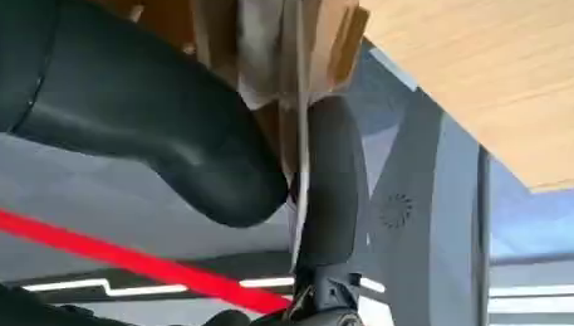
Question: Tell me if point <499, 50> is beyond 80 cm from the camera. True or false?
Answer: False

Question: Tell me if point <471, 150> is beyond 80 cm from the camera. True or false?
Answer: True

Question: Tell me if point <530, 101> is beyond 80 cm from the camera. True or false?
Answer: False

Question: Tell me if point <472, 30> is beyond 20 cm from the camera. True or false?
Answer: True

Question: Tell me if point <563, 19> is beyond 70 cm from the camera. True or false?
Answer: False

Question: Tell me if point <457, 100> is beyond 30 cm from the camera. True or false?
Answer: True

